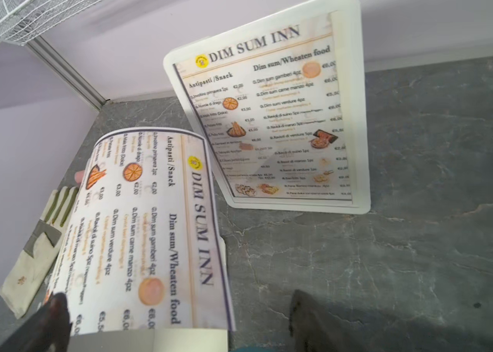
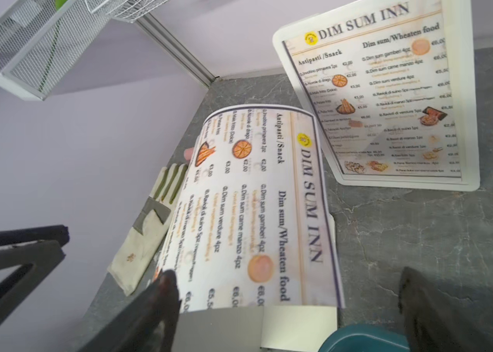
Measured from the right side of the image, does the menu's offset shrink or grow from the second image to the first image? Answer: grow
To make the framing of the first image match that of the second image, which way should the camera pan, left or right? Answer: left
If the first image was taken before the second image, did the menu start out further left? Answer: yes
